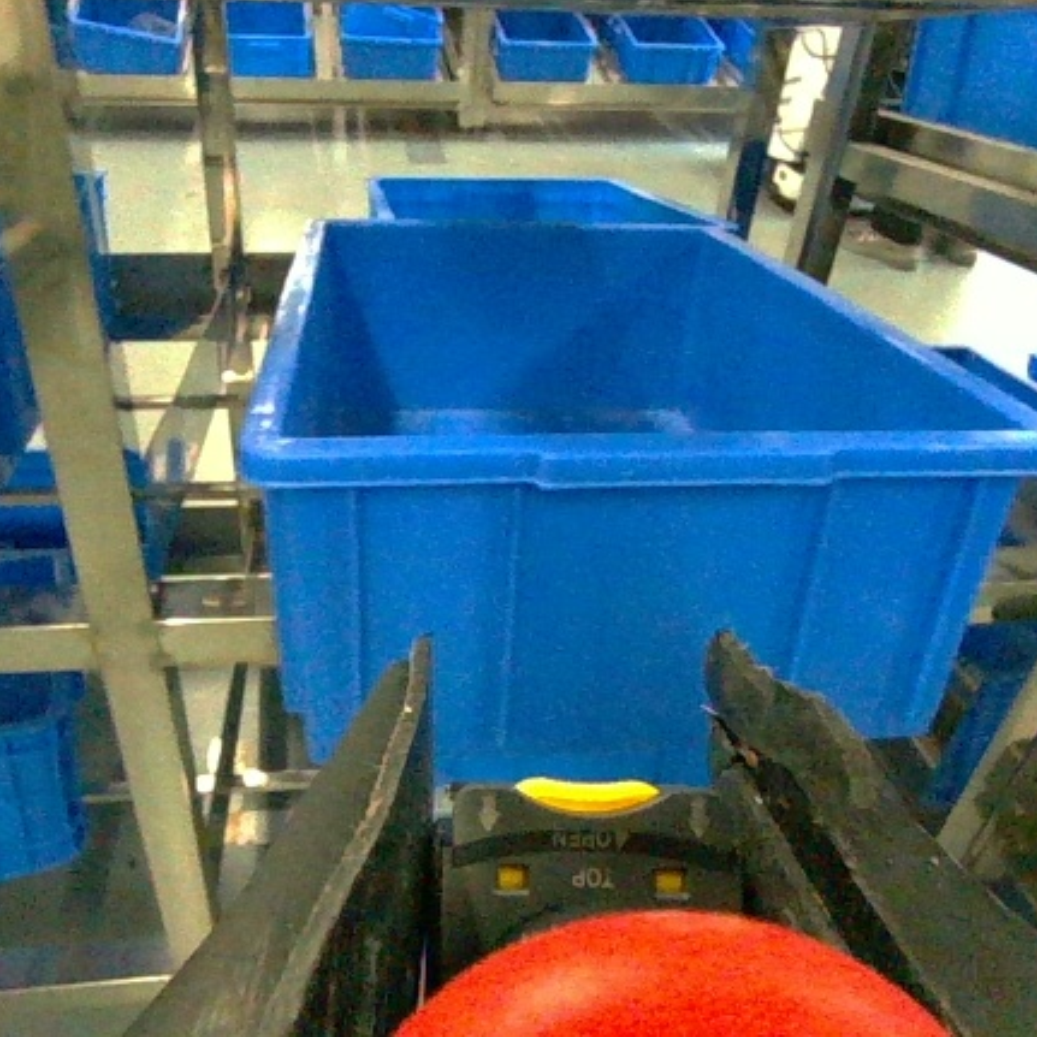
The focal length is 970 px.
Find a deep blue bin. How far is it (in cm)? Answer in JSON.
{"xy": [561, 472], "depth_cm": 38.0}
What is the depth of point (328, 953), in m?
0.063
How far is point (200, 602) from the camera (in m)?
0.581
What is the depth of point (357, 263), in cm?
81.9
